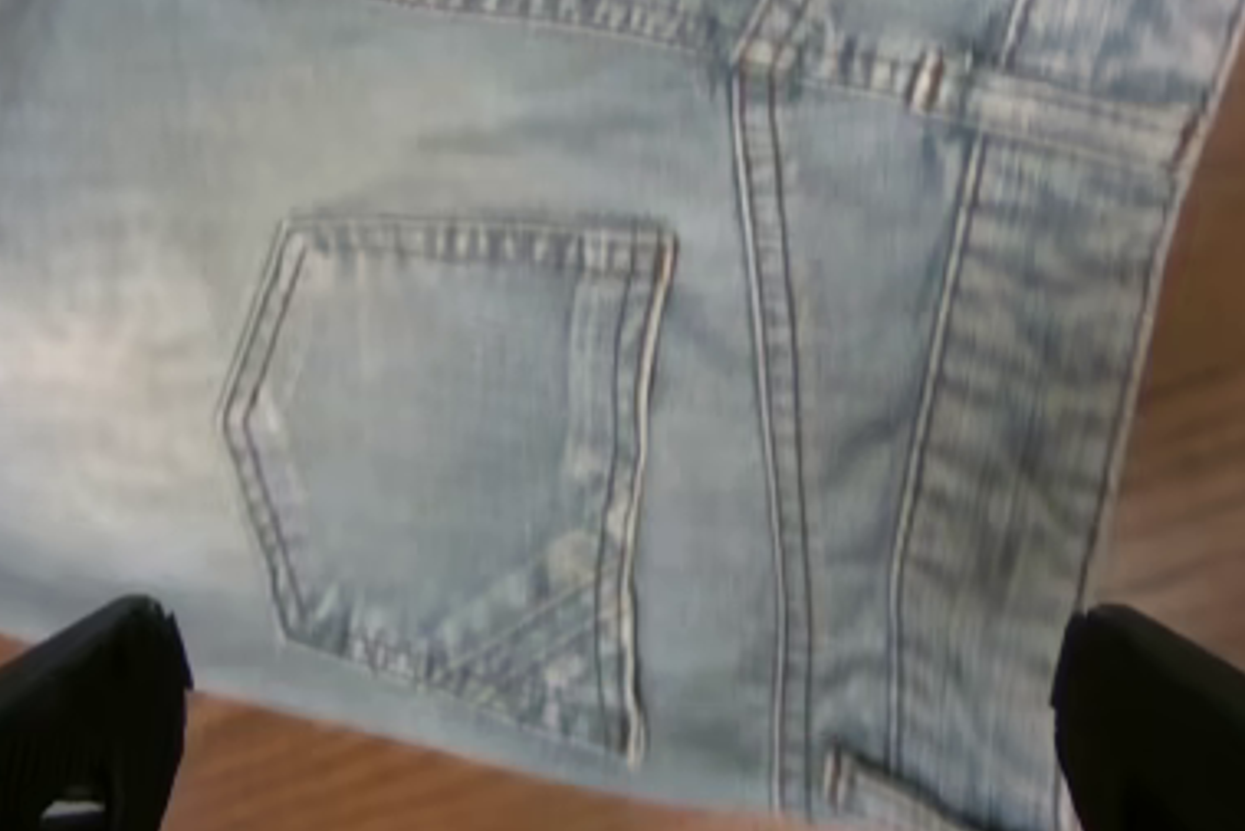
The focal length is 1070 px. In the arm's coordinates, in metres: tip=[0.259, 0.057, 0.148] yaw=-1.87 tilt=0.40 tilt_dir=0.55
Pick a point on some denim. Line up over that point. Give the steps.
Denim: at (389, 205)
Where the gripper would land: (832, 310)
Error right in the image ≈ -0.115 m
Error up in the image ≈ 0.020 m
Image right, in the arm's axes = (cos(yaw), sin(yaw)) = (cos(-1.87), sin(-1.87)) = (-0.295, -0.956)
Image up, in the arm's axes = (-sin(yaw), cos(yaw)) = (0.956, -0.295)
Move = error right · image right + error up · image up = -0.115 · (-0.295, -0.956) + 0.020 · (0.956, -0.295) = (0.053, 0.104) m
New position = tip + move = (0.259, 0.057) + (0.053, 0.104) = (0.312, 0.161) m
Length of the move = √(0.053² + 0.104²) = 0.117 m
Lined up already (within 0.02 m)? 0.117 ≥ 0.02, so no
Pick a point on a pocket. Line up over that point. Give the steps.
Pocket: at (448, 349)
Where the gripper would land: (832, 310)
Error right in the image ≈ -0.098 m
Error up in the image ≈ -0.017 m
Image right, in the arm's axes = (cos(yaw), sin(yaw)) = (cos(-1.87), sin(-1.87)) = (-0.295, -0.956)
Image up, in the arm's axes = (-sin(yaw), cos(yaw)) = (0.956, -0.295)
Move = error right · image right + error up · image up = -0.098 · (-0.295, -0.956) + (-0.017) · (0.956, -0.295) = (0.013, 0.099) m
New position = tip + move = (0.259, 0.057) + (0.013, 0.099) = (0.272, 0.156) m
Length of the move = √(0.013² + 0.099²) = 0.100 m
Lined up already (within 0.02 m)? 0.100 ≥ 0.02, so no
